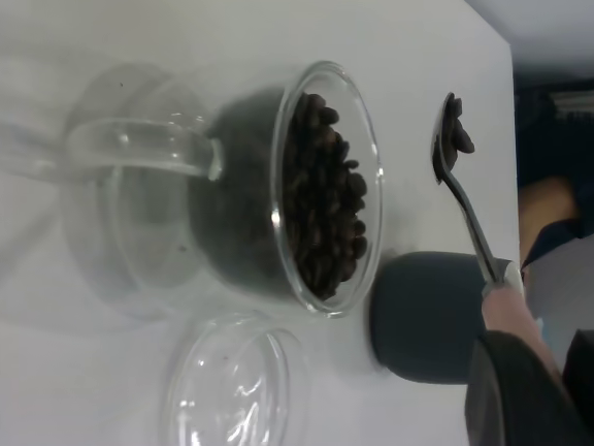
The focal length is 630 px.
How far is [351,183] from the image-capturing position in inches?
9.51

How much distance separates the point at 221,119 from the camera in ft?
0.72

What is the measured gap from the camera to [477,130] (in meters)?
0.72

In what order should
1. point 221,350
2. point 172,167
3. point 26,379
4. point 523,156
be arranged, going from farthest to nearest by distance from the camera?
1. point 523,156
2. point 221,350
3. point 26,379
4. point 172,167

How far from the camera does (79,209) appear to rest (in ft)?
0.73

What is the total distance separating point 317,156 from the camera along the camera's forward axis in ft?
0.76

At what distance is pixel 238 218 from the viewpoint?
19.7 centimetres

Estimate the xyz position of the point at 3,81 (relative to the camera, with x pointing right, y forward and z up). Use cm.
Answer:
(-9.2, 20.1, 4.4)

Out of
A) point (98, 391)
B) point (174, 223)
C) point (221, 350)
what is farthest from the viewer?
point (221, 350)

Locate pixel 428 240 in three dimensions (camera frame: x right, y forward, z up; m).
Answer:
(0.116, 0.559, -0.015)

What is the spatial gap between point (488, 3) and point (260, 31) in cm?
47.7

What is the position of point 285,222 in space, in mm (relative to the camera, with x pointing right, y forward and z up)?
(-4, 191, 0)

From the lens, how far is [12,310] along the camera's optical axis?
200mm

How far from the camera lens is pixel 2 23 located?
201mm

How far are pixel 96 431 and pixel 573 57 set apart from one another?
87.4 cm

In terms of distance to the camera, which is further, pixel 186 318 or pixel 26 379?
pixel 186 318

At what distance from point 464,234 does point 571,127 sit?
0.49 meters

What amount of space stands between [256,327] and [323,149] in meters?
0.12

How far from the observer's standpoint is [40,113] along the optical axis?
0.21m

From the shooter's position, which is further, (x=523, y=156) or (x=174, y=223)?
(x=523, y=156)

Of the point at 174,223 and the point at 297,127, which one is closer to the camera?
the point at 297,127

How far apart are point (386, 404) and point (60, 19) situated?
13.68 inches

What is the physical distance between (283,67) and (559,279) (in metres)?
1.37
